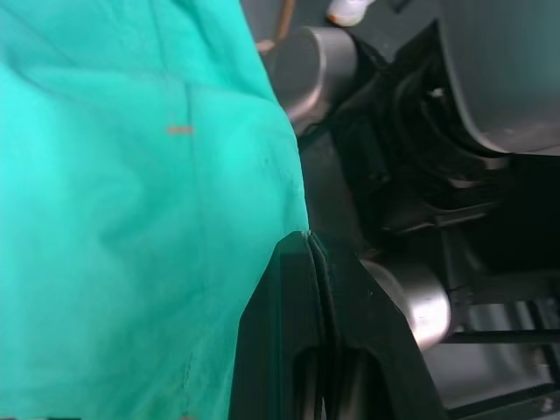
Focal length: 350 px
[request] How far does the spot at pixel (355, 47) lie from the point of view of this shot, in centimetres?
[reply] Approximately 34.2 cm.
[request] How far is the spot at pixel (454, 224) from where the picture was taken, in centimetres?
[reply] About 29.2 cm from the camera.
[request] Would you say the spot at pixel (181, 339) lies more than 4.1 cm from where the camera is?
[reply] Yes.
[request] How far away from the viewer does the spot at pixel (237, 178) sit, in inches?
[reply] 4.6 in, roughly.
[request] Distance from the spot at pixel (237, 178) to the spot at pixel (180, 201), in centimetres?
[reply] Approximately 2.0 cm.
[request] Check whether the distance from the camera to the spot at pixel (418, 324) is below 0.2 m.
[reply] No.
